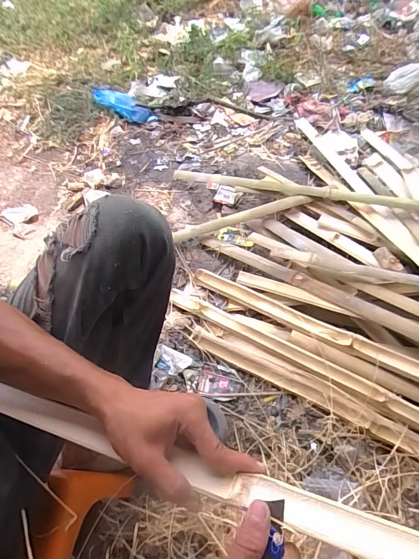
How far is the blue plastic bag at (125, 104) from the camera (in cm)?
132.0
